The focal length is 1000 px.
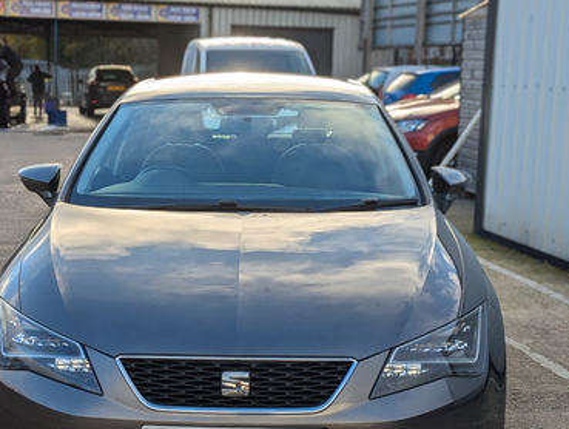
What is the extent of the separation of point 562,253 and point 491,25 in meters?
2.64

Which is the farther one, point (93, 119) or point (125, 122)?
point (93, 119)

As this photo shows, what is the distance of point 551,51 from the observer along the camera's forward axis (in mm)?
8581

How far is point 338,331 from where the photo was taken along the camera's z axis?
3.03 meters

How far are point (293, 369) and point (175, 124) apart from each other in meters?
2.01

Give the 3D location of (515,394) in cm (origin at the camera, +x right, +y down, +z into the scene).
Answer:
(114, 89, 495)

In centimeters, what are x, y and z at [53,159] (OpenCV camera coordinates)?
(-382, -90, 1637)

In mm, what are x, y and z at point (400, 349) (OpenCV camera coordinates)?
(350, 409, 3036)

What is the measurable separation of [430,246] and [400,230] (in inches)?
6.8

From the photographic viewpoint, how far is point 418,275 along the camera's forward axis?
342 centimetres

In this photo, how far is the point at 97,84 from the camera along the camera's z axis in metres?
32.6

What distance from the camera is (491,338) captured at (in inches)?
131

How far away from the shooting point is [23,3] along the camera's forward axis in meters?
33.2

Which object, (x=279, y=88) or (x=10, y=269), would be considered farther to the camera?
(x=279, y=88)

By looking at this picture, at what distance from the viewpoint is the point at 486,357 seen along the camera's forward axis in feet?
10.6

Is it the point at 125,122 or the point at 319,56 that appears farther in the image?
the point at 319,56

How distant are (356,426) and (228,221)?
4.06 ft

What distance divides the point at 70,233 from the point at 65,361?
2.76 feet

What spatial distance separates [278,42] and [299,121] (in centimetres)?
1037

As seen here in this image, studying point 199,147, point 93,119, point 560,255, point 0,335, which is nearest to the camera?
point 0,335

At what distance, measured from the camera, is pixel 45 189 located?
4.60 metres

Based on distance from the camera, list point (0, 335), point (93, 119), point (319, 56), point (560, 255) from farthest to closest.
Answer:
point (319, 56)
point (93, 119)
point (560, 255)
point (0, 335)

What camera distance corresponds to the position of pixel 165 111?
15.6ft
